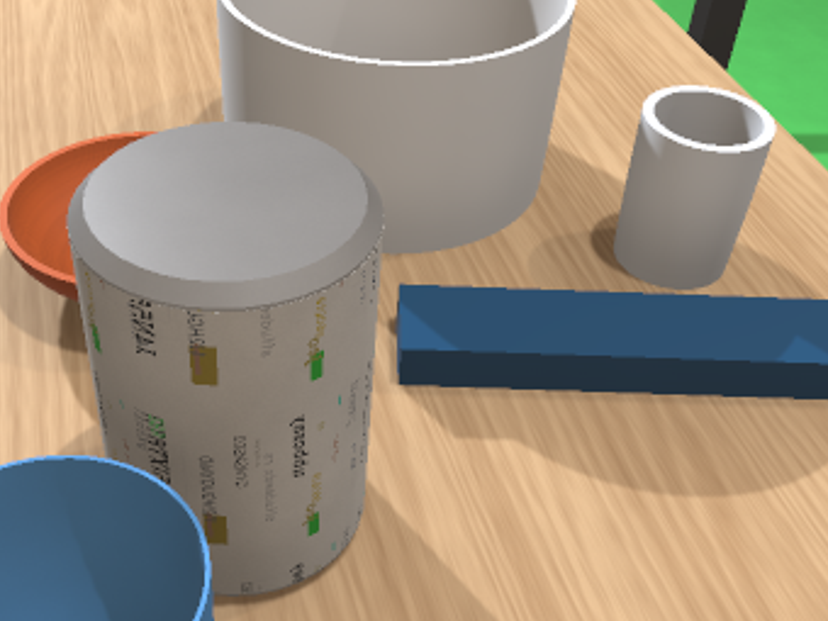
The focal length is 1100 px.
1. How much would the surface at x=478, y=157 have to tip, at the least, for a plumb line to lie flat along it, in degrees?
1 degree
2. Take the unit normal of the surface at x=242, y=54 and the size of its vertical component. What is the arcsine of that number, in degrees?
1 degree
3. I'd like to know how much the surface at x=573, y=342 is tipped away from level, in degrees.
1 degree
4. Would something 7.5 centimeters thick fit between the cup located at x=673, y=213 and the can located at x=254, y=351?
Yes
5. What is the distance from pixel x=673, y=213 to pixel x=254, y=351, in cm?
21.0 centimeters
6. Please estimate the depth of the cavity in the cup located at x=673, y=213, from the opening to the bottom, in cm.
5.4 centimeters
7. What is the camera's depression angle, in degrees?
39 degrees
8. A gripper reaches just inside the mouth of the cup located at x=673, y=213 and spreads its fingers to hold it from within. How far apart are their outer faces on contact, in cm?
3.8 centimeters
